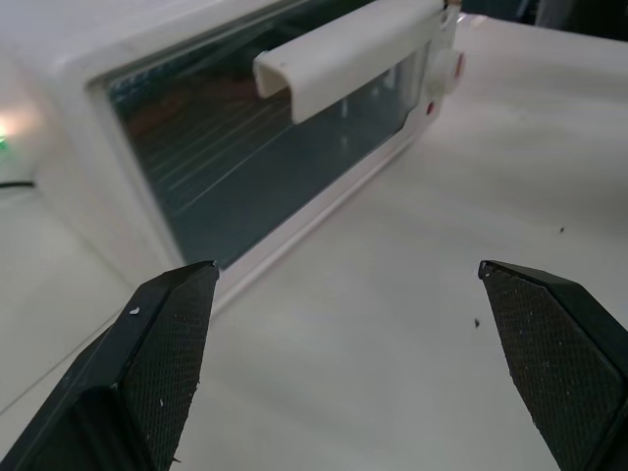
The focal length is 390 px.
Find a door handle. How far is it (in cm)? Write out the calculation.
Pixel: (343, 59)
Opposite edges: (337, 19), (366, 82)
Apparent span = √((366 - 337)² + (82 - 19)²) = 69 px
Real span ≈ 3.3 cm
Distance from the camera = focal length × real span / apparent span = 390 × 3.3 / 69 = 18.7 cm
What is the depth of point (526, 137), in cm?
38.5
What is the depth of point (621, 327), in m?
0.07
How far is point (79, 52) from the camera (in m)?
0.13
